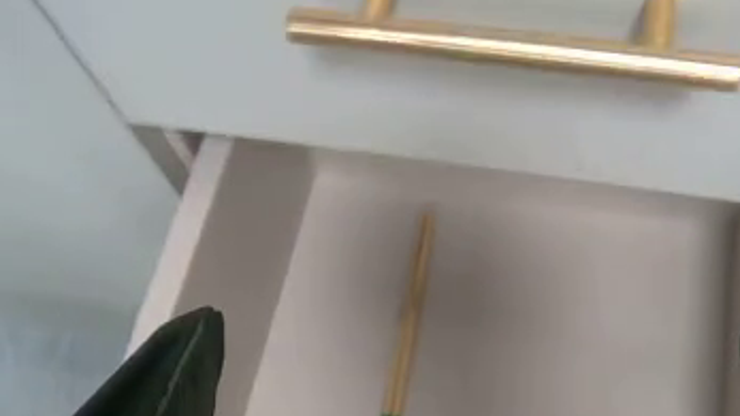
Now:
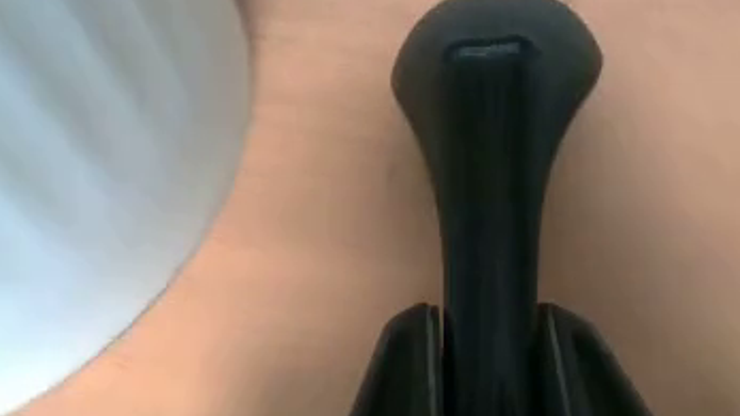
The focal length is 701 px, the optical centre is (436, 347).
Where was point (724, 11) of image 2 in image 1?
out of view
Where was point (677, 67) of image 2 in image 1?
out of view
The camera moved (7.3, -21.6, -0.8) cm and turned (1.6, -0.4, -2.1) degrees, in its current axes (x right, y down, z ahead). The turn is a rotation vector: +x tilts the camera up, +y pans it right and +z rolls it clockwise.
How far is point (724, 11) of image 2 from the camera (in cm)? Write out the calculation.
In image 1: out of view, so can't triangulate
Depth ≈ 17.3 cm
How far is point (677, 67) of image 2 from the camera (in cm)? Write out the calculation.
In image 1: out of view, so can't triangulate
Depth ≈ 16.6 cm
